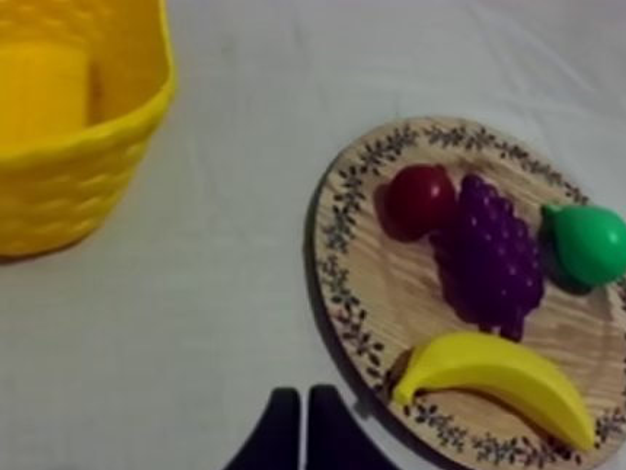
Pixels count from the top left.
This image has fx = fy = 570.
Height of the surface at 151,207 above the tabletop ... 0 inches
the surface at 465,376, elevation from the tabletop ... 1 inch
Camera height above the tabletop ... 13 inches
